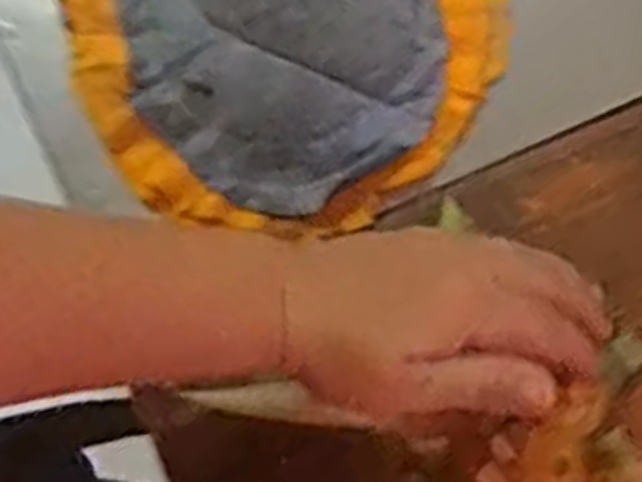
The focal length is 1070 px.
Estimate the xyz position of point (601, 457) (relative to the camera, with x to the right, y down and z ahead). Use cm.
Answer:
(11.4, 9.0, 43.1)

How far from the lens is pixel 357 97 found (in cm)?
48.6

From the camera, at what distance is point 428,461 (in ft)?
1.463

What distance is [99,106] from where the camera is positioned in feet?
1.642

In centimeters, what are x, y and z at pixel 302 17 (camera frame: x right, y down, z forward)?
(-0.7, -10.0, 49.1)

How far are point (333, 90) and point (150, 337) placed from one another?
0.150 meters

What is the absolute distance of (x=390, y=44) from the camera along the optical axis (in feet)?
1.601

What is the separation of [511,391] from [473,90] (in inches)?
6.28

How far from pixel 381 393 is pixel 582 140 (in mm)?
164

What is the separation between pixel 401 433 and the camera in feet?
1.475

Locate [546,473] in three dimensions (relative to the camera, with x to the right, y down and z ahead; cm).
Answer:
(8.8, 9.3, 41.8)

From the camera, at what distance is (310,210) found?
482 millimetres

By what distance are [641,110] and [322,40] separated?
0.148 metres

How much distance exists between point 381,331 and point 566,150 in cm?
14.5

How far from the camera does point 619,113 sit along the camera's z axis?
48.0 centimetres

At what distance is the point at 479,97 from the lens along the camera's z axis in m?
0.486

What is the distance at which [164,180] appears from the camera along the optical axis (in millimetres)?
493
